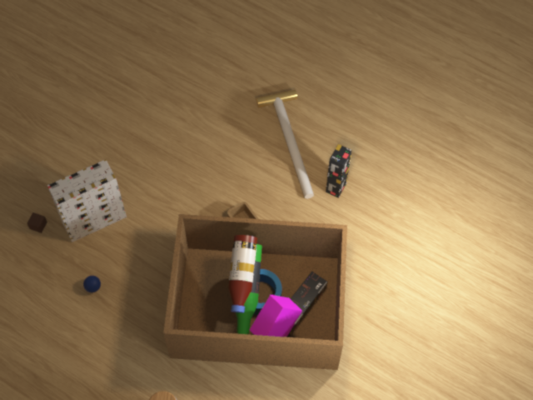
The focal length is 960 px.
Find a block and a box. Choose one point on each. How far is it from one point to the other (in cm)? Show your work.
Block: pixel (276, 317), depth ≈ 217.0 cm
Box: pixel (87, 200), depth ≈ 229.7 cm
Gap in the image plane ≈ 52.4 cm
Depth gap = 229.7 − 217.0 = 12.7 cm
Distance = √(gap in the image plane² + depth gap²) = √(52.4² + 12.7²) = 53.9 cm
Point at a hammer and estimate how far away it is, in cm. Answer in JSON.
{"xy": [288, 134], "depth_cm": 254.7}
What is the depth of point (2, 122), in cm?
259.3
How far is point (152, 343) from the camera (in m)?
2.296
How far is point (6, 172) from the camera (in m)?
2.520
